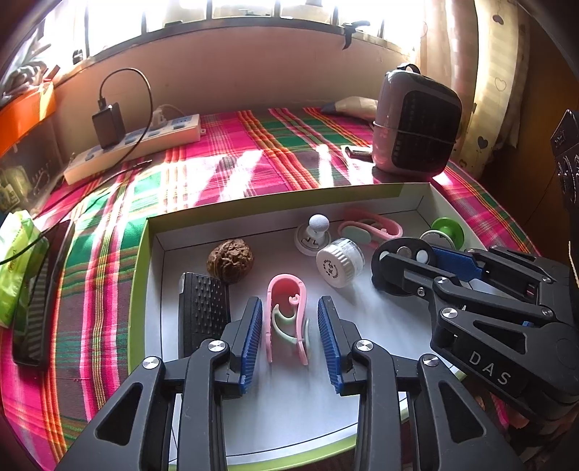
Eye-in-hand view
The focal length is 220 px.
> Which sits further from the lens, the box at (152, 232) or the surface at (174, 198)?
the surface at (174, 198)
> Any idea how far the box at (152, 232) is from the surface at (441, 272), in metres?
0.181 metres
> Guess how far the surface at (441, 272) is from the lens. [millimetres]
100 millimetres
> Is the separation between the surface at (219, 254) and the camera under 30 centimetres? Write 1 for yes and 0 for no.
1
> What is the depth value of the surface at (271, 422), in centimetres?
8.8 centimetres
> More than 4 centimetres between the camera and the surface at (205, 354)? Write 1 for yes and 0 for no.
1
